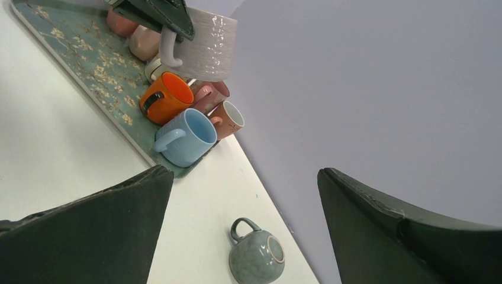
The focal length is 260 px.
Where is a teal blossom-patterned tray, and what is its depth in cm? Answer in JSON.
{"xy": [67, 25], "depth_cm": 51.6}
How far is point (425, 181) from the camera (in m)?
0.607
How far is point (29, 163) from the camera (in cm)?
31.7
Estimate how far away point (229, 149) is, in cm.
76.5
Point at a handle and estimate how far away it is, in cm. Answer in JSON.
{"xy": [176, 133], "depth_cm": 46.0}
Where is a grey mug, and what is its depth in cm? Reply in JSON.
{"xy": [257, 252], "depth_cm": 45.3}
